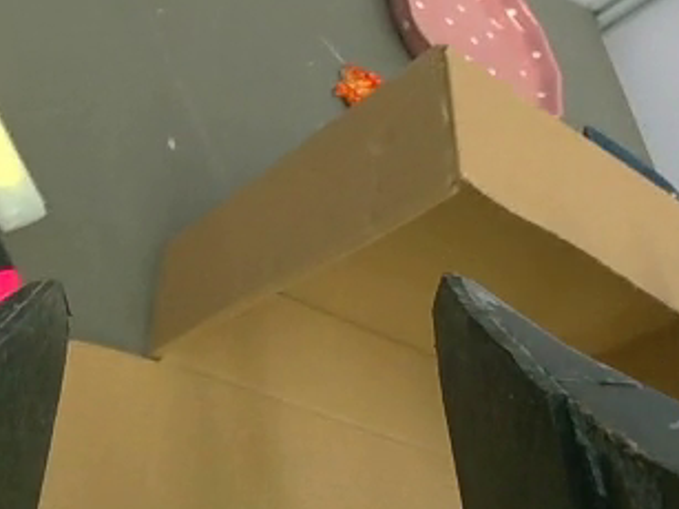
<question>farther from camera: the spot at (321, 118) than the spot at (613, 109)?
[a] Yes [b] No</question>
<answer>b</answer>
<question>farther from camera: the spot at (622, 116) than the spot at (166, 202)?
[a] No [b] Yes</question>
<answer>b</answer>
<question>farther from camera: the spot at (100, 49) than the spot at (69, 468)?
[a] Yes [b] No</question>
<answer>a</answer>
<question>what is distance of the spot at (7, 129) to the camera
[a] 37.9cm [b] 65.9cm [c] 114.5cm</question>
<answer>a</answer>
